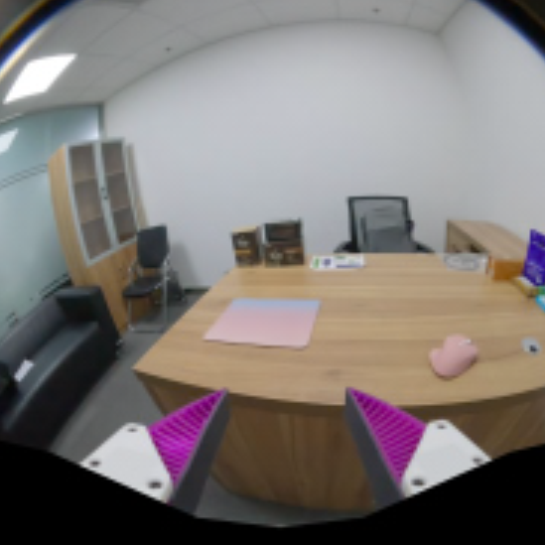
**Question:** From where the camera stands, is the flat pink mouse mat located at [266, 323] or the surface at [382, 159] closer?
**Answer:** the flat pink mouse mat located at [266, 323]

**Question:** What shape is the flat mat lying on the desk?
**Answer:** Roughly rectangular

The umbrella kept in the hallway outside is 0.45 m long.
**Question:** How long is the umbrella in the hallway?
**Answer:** The umbrella in the hallway is 0.45 m long.

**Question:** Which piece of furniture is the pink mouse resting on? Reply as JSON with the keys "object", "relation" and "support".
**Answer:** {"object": "pink mouse", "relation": "on", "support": "wooden desk"}

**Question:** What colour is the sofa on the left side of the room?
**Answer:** The sofa is black.

